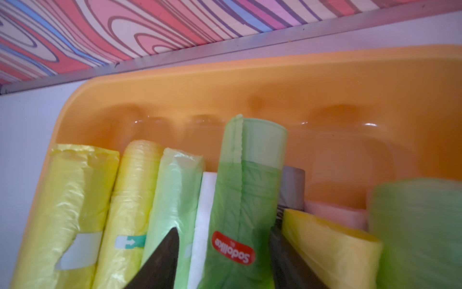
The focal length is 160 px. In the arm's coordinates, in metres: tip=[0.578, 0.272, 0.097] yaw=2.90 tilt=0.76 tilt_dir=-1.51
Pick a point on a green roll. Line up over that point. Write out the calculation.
Green roll: at (244, 209)
Where the gripper would land: (224, 236)
Error right in the picture: about 0.014 m
Error up in the picture: about 0.015 m
Picture right, in the arm's axes = (cos(yaw), sin(yaw)) = (cos(2.90), sin(2.90)) = (-0.971, 0.239)
Picture up, in the arm's axes = (-sin(yaw), cos(yaw)) = (-0.239, -0.971)
Move = error right * picture right + error up * picture up = 0.014 * (-0.971, 0.239) + 0.015 * (-0.239, -0.971) = (-0.017, -0.011) m
Target = tip + move = (0.578, 0.272) + (-0.017, -0.011) = (0.561, 0.261) m
Distance to move = sqrt((-0.017)^2 + (-0.011)^2) = 0.02025 m
Lined up to begin with (within 0.02 m)? 0.02025 >= 0.02, so no
